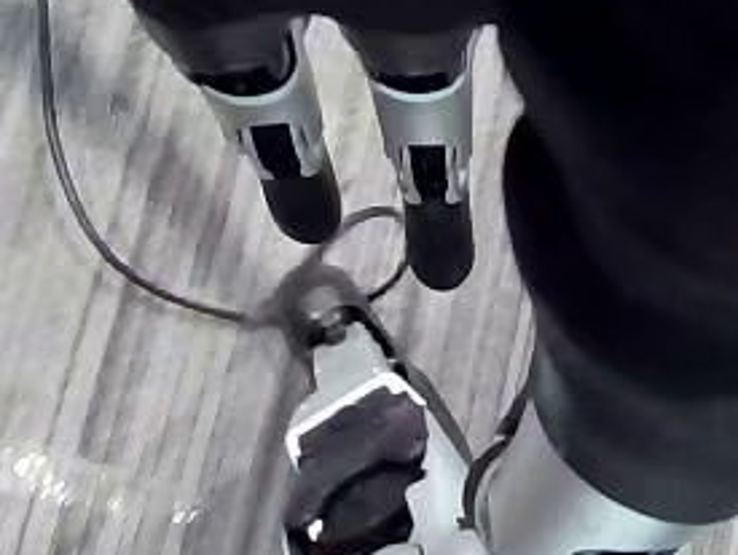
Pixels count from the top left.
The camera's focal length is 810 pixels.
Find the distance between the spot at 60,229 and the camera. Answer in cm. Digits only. 61.9
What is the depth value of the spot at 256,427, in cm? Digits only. 62.0
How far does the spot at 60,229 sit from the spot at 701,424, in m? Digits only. 0.577
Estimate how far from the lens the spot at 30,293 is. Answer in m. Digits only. 0.610
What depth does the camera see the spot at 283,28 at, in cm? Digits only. 12.3
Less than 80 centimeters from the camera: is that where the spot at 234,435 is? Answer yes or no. yes
